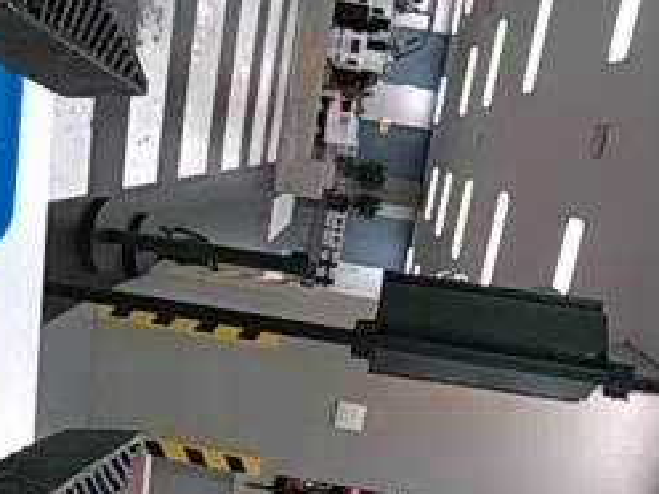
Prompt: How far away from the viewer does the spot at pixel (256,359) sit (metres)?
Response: ~2.52 m

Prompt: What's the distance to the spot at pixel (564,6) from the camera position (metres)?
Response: ~5.65 m

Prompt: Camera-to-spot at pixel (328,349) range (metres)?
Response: ~2.50 m

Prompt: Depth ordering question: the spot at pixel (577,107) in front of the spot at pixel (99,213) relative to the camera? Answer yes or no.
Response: No

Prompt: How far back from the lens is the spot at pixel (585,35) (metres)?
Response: ~4.92 m

